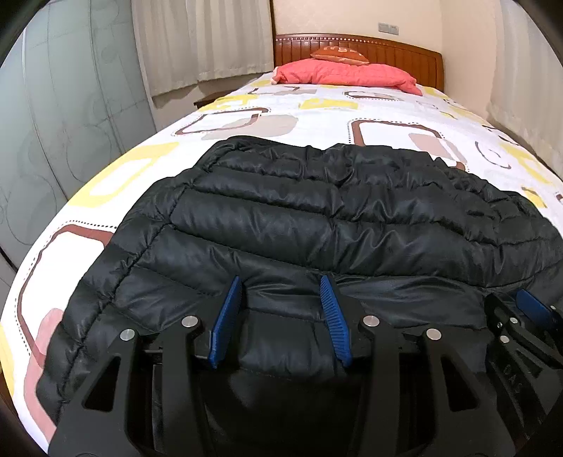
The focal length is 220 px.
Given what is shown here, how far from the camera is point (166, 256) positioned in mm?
131

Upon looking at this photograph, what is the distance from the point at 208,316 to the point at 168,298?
0.054 metres

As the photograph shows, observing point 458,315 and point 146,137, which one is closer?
point 458,315

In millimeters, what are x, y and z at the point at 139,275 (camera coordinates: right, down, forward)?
(-97, 32, 123)

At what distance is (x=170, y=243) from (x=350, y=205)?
4.86 inches

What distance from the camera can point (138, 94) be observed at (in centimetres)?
151.8

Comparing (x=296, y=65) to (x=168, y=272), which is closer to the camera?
(x=168, y=272)

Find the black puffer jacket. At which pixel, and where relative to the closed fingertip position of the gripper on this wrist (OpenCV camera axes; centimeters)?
[316, 218], offset (2.2, -4.1, 0.0)

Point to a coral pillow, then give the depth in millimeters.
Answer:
[345,75], 952 millimeters

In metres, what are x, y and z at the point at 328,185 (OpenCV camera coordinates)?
(0.033, -0.030, 0.147)

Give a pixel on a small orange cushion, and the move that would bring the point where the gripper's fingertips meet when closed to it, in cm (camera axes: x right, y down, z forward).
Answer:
(339, 54), offset (35.0, -108.0, 83.3)

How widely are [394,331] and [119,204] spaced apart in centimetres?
37.1

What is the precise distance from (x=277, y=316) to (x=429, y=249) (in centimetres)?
9.9

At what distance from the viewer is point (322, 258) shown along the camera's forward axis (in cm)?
12.3

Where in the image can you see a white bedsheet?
(316,119)

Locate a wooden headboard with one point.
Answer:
(404, 52)

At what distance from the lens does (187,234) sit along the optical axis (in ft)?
0.476

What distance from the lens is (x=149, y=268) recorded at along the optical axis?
0.426 feet

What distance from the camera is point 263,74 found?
132.4 centimetres

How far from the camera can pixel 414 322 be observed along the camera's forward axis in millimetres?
96

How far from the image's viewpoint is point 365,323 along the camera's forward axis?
0.072 meters

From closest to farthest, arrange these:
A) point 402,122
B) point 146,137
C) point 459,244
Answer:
point 459,244 < point 402,122 < point 146,137
